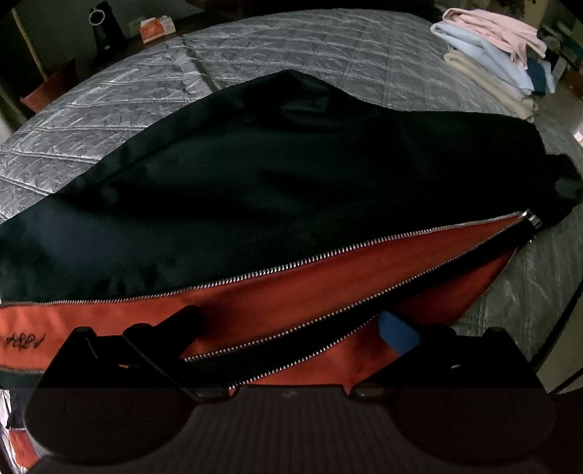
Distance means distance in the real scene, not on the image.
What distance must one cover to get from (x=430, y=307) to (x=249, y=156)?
170 millimetres

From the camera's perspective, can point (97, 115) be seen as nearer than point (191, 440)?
No

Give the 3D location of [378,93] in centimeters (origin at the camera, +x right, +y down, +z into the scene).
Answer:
(10.7, -18.6, 27.7)

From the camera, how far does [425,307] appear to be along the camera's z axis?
14.0 centimetres

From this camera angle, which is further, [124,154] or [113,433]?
[124,154]

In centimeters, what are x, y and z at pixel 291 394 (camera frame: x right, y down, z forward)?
(0.1, 3.7, 6.1)

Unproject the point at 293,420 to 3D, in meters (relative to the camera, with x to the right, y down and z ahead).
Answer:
(0.001, 0.038, 0.052)

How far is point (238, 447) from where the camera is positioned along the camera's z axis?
1.71 inches

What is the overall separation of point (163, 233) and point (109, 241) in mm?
50

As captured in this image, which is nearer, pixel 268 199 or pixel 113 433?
pixel 113 433

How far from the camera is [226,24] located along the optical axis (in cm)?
40.1

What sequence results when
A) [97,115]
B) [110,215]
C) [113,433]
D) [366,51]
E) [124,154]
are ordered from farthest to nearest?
1. [366,51]
2. [97,115]
3. [124,154]
4. [110,215]
5. [113,433]

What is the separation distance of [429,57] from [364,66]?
6.91 inches

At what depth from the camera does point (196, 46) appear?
0.35m

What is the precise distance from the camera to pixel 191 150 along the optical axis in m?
0.21

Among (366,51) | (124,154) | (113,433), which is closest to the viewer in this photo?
(113,433)

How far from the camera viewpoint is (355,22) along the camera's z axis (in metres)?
0.41

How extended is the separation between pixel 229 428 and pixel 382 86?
363 mm

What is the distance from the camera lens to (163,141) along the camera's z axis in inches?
8.72

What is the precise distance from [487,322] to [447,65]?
1.352 feet

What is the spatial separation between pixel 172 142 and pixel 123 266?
123mm

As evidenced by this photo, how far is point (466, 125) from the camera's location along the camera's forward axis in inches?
8.23

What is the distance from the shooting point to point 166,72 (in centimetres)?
31.0
